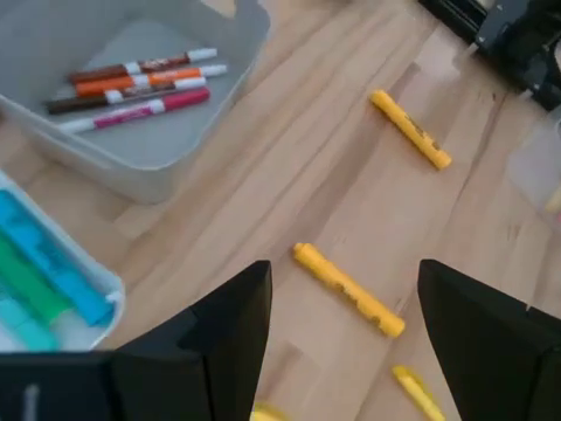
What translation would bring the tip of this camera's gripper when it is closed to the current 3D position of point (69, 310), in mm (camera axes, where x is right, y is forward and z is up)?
(-162, 159, -48)

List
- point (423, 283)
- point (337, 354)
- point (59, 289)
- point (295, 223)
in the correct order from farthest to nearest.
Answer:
point (295, 223)
point (337, 354)
point (59, 289)
point (423, 283)

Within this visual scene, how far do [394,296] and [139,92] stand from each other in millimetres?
300

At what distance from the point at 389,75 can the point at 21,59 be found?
37.8 centimetres

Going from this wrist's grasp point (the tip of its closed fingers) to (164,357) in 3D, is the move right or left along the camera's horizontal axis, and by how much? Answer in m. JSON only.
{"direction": "left", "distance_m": 0.037}

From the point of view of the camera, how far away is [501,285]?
399mm

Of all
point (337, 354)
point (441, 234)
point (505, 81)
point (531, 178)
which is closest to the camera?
point (337, 354)

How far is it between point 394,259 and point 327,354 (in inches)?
4.64

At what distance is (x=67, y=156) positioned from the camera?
289 mm

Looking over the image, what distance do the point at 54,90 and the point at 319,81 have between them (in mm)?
259

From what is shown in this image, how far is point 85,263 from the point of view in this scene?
9.72 inches

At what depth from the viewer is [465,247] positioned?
0.404 meters

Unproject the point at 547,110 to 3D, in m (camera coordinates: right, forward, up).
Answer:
(0.413, 0.548, 0.155)

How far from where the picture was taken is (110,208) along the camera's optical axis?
1.035ft

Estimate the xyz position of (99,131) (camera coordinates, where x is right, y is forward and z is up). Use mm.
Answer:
(-151, 331, 66)

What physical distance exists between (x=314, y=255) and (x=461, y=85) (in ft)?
1.157

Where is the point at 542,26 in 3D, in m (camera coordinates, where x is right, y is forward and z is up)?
(0.355, 0.480, 0.250)

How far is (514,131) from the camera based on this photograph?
506 mm

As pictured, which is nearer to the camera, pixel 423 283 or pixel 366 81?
pixel 423 283

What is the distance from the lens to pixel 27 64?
0.290m

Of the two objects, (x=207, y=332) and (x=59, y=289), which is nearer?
(x=207, y=332)

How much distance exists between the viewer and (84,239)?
11.87 inches

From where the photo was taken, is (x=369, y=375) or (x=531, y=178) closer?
(x=369, y=375)

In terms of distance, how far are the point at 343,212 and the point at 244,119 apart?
0.135m

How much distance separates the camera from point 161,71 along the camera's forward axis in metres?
0.365

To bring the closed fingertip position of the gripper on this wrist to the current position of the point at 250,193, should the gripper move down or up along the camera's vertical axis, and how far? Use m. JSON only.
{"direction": "up", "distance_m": 0.036}

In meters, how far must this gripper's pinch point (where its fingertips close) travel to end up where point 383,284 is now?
0.269
